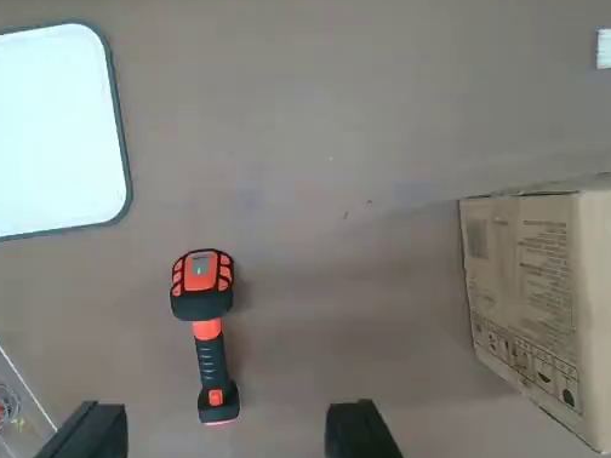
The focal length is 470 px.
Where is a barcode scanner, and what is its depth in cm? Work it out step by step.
Pixel: (203, 273)
Opposite edges: (200, 250), (208, 424)
Size in the image = √((208 - 200)² + (424 - 250)²) = 174 px
Actual size ≈ 20.5 cm
Depth = focal length · actual size / size in the image = 470 · 20.5 / 174 = 55.4 cm
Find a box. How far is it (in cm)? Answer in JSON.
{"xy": [553, 251], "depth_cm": 37.4}
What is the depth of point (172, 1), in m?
0.551
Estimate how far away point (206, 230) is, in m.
0.582
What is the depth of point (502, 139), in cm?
55.5
